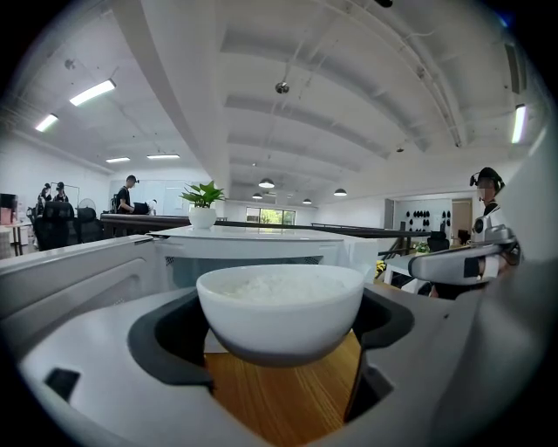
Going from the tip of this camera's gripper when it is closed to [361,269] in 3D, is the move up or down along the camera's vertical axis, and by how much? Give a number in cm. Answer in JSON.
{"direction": "down", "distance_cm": 4.4}

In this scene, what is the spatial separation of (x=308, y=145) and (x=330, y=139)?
0.721m

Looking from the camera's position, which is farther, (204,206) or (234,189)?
(234,189)

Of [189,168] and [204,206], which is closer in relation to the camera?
[204,206]

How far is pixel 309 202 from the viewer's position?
6.024 metres

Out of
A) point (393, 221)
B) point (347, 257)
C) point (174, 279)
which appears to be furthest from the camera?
point (393, 221)

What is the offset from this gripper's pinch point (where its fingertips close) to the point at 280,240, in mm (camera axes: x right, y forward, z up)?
(-7, 109, 25)

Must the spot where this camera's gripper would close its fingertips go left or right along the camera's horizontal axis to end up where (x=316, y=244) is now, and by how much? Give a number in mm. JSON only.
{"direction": "right", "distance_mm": 62}

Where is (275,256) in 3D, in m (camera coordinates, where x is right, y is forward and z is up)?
(-0.006, 0.219, -0.056)

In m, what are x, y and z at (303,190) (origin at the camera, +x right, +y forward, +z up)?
(1.162, 6.143, 1.568)

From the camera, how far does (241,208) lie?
5801mm

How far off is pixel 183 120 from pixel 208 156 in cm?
128.8

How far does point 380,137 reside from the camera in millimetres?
2942

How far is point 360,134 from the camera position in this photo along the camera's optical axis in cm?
303.5

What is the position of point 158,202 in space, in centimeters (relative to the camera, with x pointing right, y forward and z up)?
(-402.9, 343.4, 68.0)

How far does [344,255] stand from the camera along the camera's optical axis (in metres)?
0.253

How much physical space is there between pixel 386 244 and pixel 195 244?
4916 millimetres

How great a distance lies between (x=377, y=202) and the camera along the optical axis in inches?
196.56

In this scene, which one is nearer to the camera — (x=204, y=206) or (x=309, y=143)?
(x=204, y=206)

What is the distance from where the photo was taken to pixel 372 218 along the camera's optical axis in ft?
16.601

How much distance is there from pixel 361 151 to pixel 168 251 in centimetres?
530.0

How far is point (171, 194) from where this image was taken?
144.94 inches

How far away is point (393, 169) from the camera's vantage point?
4.065m

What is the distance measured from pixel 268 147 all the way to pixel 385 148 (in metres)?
4.002

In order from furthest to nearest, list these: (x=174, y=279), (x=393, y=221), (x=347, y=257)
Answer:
(x=393, y=221), (x=347, y=257), (x=174, y=279)

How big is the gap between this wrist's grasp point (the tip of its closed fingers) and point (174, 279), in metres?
0.215

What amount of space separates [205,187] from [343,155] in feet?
17.095
